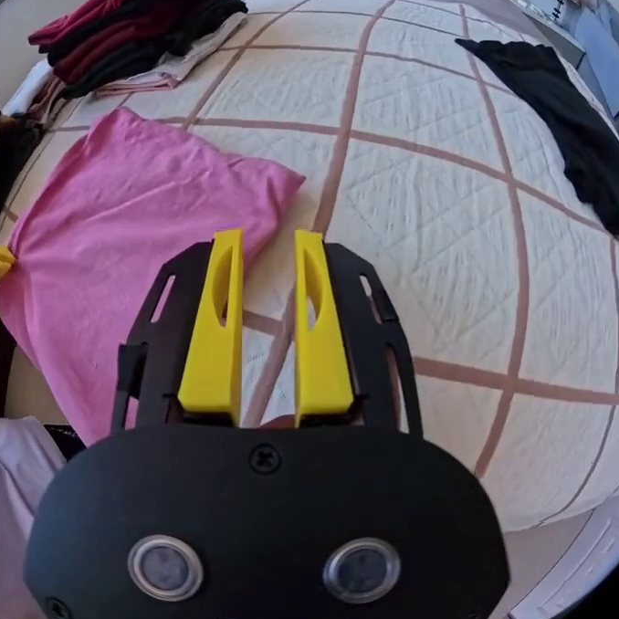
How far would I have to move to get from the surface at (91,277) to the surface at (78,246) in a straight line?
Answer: about 1.7 inches
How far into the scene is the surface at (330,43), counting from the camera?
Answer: about 10.0 inches
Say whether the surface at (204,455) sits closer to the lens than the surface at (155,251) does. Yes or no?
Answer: yes
